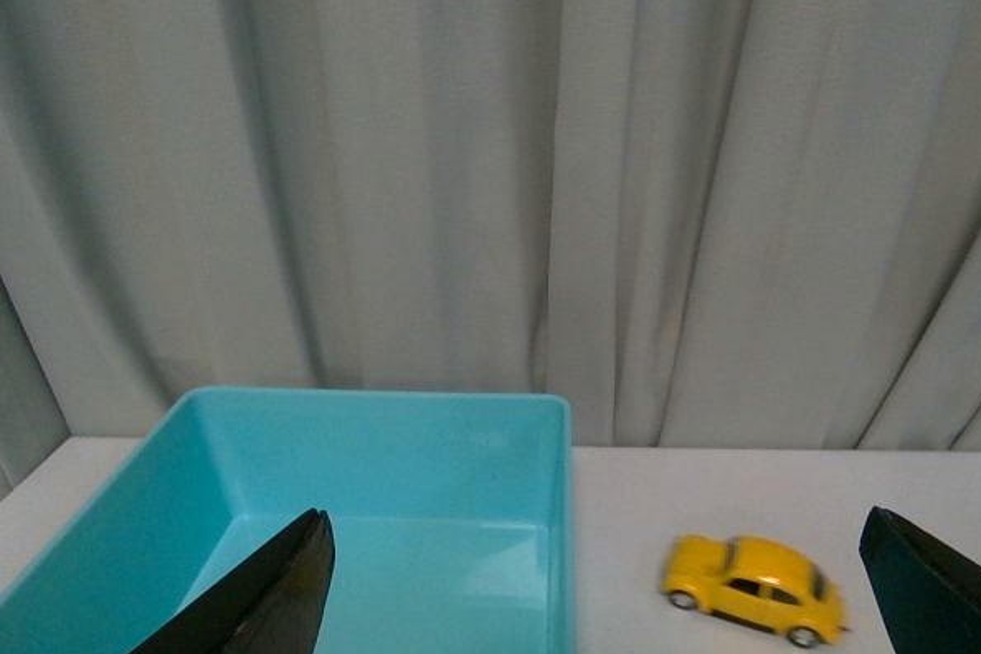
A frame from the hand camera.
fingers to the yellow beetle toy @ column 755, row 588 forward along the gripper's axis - 0.196 m
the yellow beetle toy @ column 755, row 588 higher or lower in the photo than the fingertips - lower
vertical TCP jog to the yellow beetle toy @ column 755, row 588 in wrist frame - down: 0.233 m
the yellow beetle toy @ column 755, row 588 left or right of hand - right
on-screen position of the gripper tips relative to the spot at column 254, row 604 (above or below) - above
